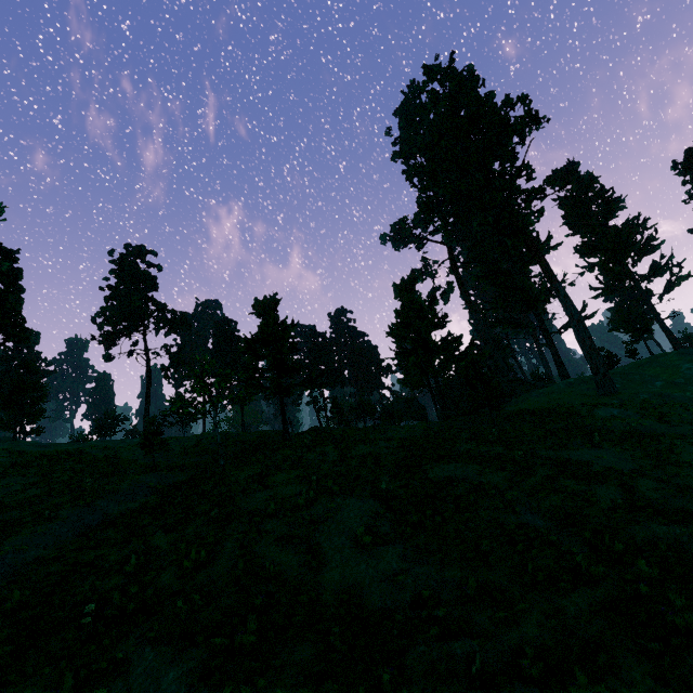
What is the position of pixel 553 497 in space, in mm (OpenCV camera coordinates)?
(7597, 5534, 12695)

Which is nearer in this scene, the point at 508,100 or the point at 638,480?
the point at 638,480

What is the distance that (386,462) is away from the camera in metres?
17.5

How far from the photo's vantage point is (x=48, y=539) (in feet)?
43.1

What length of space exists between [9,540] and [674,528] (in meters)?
22.2

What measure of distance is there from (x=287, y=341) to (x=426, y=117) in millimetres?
58168

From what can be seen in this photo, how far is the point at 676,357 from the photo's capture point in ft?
133

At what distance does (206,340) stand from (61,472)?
58135 mm

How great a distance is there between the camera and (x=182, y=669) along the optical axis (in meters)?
6.73

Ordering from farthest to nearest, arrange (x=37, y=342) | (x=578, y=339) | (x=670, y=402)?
(x=37, y=342), (x=578, y=339), (x=670, y=402)

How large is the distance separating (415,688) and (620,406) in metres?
31.8

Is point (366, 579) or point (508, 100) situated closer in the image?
point (366, 579)

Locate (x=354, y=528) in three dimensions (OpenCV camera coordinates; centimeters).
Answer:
(26, 581, 1103)

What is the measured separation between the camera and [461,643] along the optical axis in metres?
6.67

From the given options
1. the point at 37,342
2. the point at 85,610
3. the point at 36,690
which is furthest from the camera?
the point at 37,342

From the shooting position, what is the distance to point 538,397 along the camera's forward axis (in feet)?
124

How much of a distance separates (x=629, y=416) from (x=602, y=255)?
42.1 metres

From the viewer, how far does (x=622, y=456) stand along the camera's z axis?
1878 cm

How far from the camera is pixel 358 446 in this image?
2092 centimetres

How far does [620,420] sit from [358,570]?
77.7 ft

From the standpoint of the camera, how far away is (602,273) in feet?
181

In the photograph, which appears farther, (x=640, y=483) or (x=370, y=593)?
(x=640, y=483)

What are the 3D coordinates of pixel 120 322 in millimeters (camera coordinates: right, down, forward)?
(-32415, -3498, 49750)
